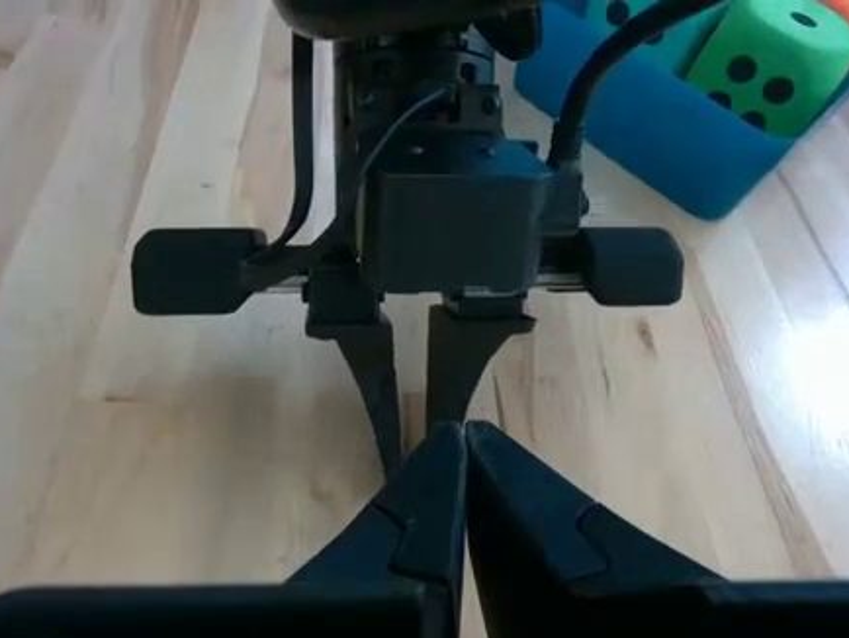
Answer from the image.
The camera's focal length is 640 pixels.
the dice at x=773, y=65 left or right of hand: Right
forward gripper travel left to the dice at x=773, y=65: 0.317 m
Camera frame vertical offset sign from the gripper's centerline for the dice at x=773, y=65: Up
